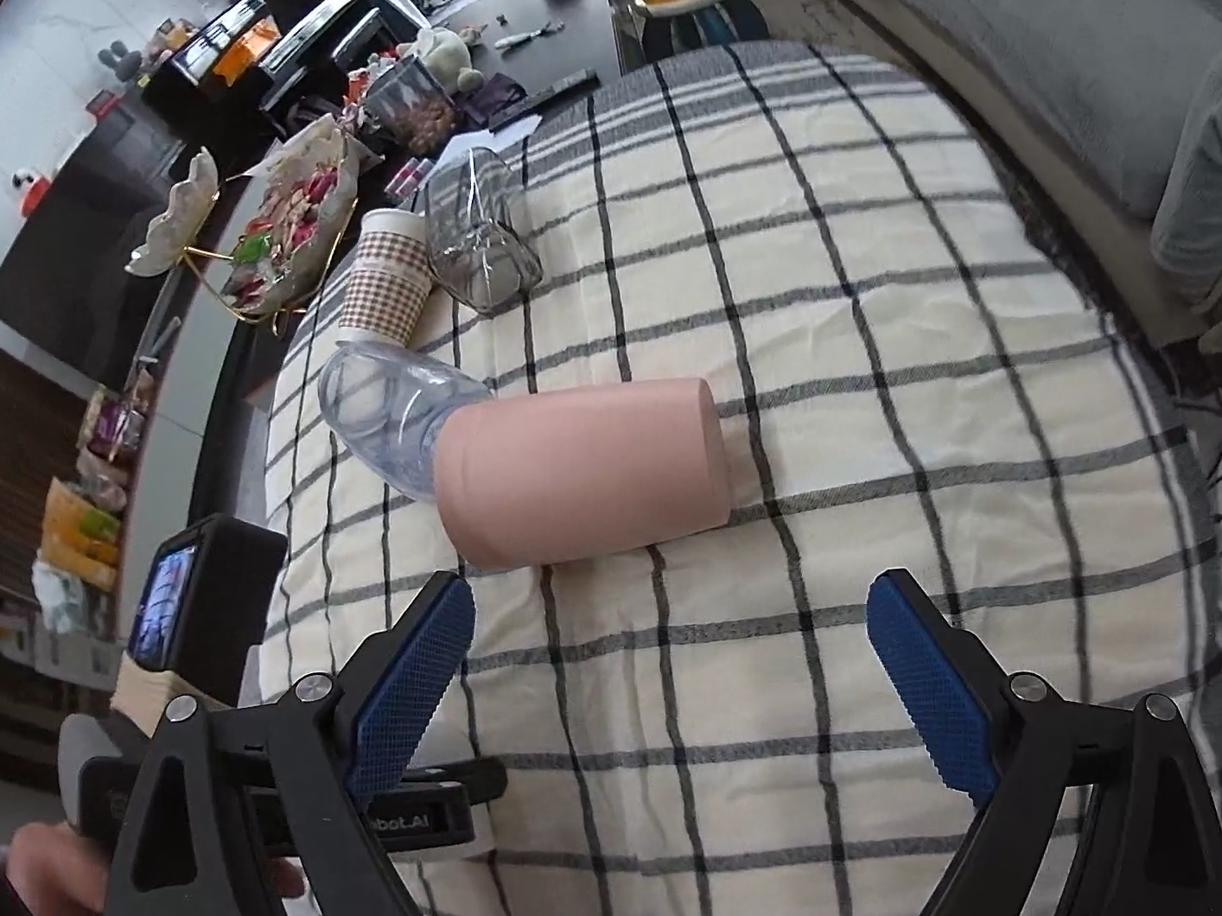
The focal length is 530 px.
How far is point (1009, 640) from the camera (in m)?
0.161
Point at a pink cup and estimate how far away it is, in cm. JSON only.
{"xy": [620, 466], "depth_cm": 18.0}
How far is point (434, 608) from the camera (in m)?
0.095
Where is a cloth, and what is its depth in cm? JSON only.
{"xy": [784, 225], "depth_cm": 26.6}
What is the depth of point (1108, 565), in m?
0.155
